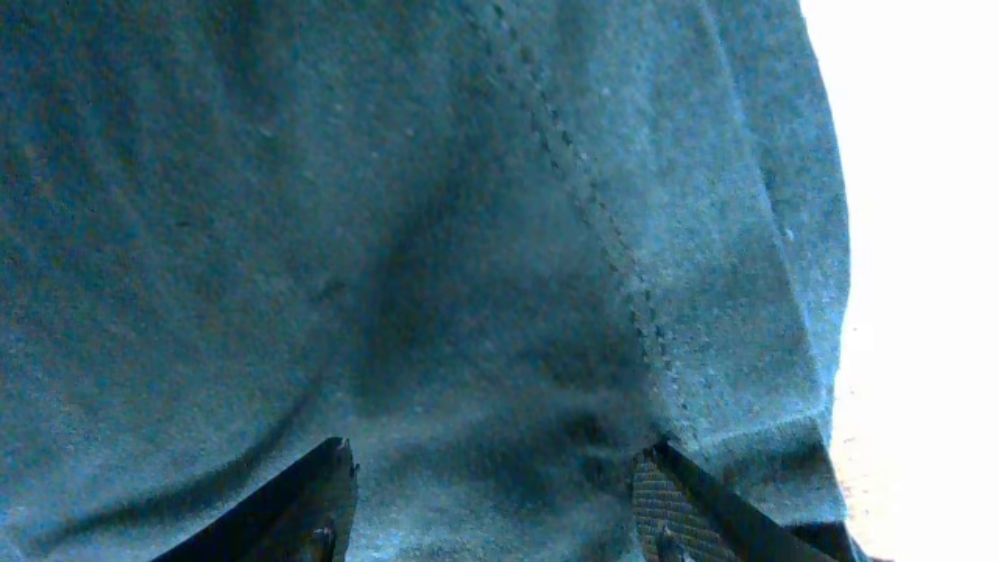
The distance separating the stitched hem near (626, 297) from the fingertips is 0.04 meters.
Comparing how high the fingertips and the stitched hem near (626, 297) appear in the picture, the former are lower.
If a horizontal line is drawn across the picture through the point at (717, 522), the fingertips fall above it.
